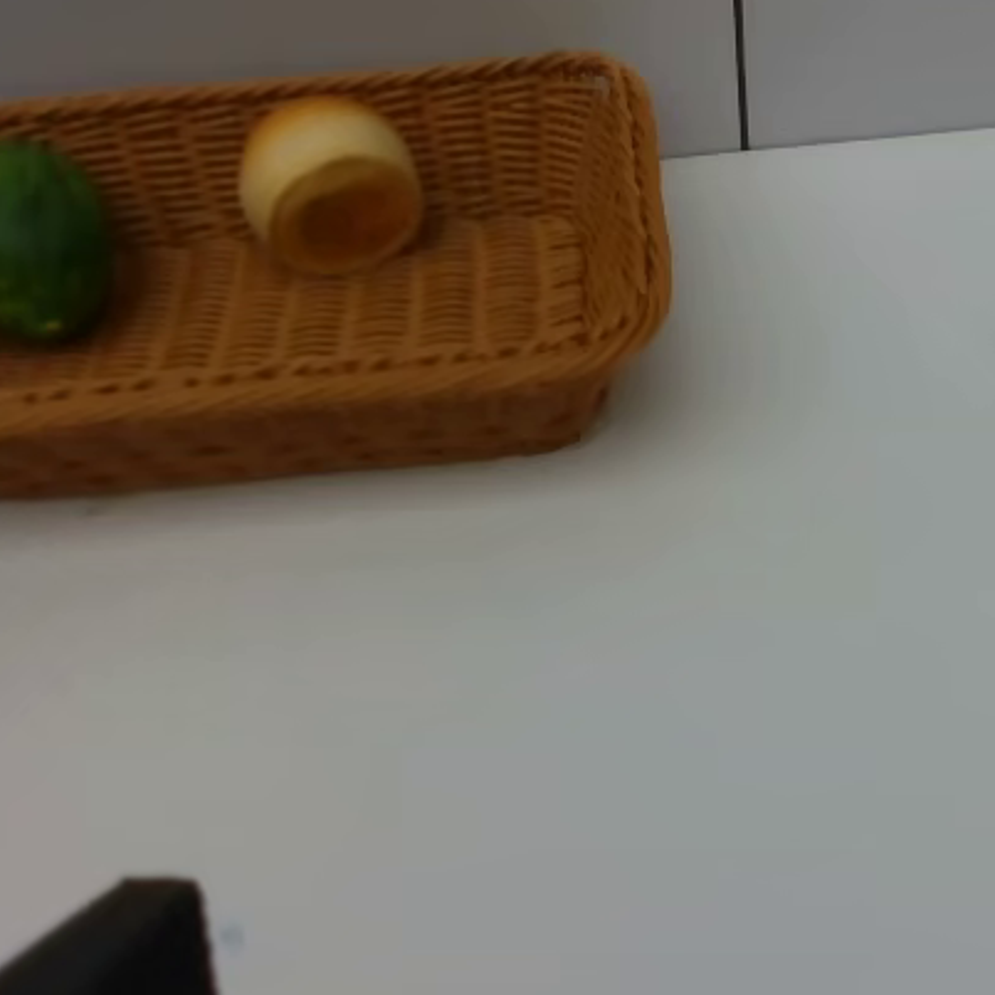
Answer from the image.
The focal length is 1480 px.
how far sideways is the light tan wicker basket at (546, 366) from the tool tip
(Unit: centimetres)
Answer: 6 cm to the left
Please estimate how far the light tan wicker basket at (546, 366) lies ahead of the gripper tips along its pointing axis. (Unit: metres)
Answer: 0.38 m
